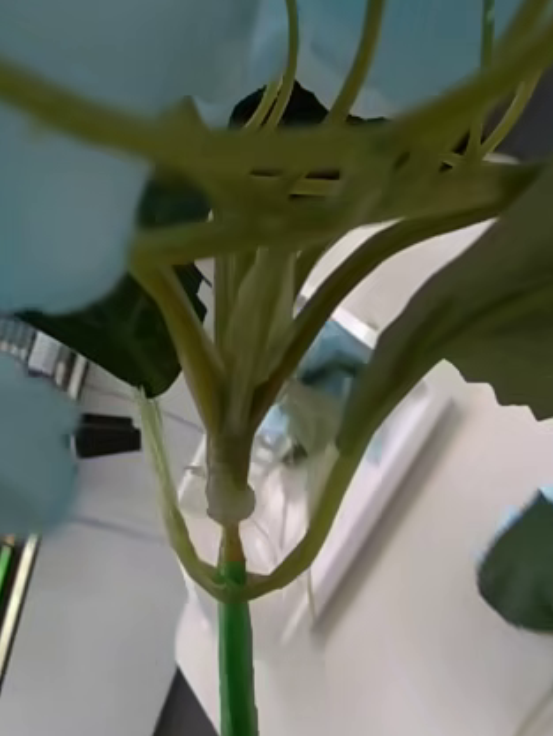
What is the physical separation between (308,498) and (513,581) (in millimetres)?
393

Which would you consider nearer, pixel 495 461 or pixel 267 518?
pixel 495 461

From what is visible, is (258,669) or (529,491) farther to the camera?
(258,669)

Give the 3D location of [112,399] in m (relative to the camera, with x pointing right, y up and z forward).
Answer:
(-0.540, -0.107, 2.254)

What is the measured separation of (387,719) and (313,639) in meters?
0.147

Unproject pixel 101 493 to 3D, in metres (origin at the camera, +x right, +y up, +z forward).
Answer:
(-0.584, -0.420, 2.263)

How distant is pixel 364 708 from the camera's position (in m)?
0.634

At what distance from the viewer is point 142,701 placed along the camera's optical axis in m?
2.478

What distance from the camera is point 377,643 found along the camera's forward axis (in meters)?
0.652

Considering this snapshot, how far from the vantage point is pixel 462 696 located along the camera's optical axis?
1.793 ft

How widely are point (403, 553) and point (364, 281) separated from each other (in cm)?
37.5

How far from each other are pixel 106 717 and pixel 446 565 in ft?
7.395

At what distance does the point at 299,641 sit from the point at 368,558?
138 mm

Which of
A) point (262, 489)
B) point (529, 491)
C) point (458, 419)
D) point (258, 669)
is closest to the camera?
point (529, 491)

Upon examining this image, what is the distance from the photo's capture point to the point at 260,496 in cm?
93.7

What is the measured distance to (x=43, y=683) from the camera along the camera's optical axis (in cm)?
226.9

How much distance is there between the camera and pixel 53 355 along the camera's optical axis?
2.097 meters

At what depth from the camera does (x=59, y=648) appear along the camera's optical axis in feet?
7.464

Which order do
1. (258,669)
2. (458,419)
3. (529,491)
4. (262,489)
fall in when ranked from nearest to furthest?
1. (529,491)
2. (458,419)
3. (258,669)
4. (262,489)

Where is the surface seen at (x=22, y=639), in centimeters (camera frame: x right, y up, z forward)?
(-85.6, -91.6, 220.7)

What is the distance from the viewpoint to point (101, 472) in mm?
2249

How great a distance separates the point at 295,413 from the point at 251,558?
8.44 inches

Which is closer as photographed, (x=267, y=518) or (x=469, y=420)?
(x=469, y=420)
